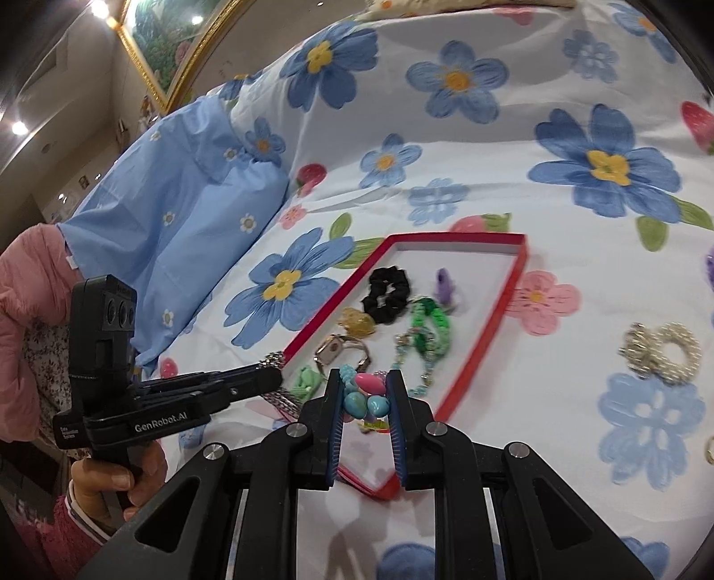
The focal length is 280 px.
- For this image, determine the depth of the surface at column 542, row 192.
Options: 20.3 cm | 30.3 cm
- 30.3 cm
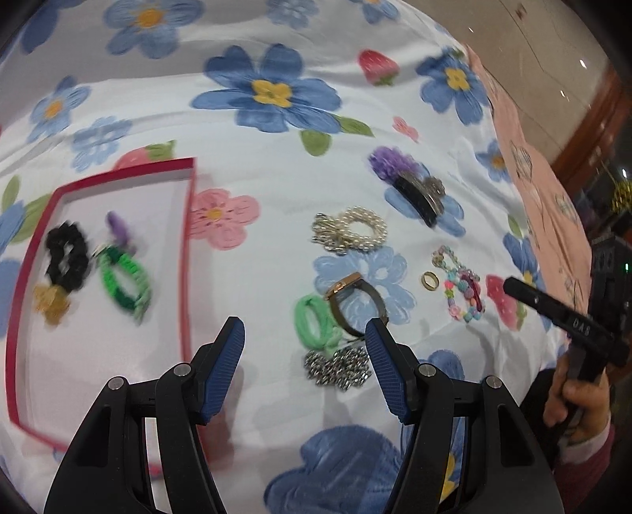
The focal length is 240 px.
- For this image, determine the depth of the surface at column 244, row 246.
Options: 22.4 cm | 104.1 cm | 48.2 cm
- 22.4 cm
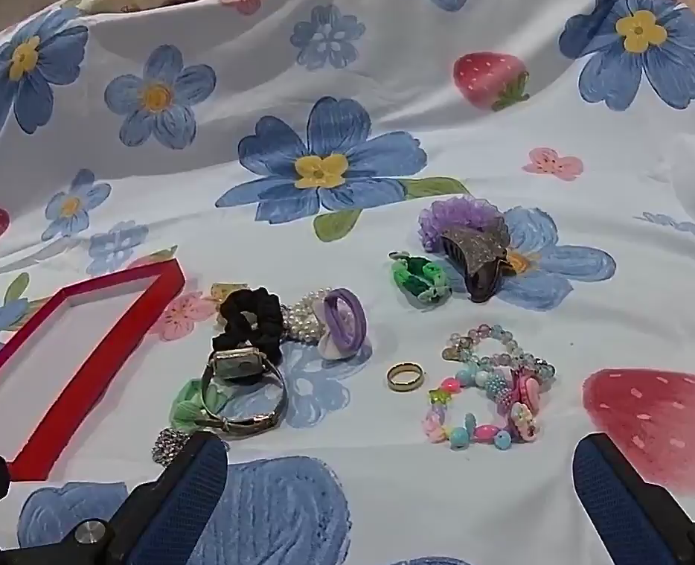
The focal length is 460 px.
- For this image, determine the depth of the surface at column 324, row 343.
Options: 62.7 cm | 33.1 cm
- 33.1 cm
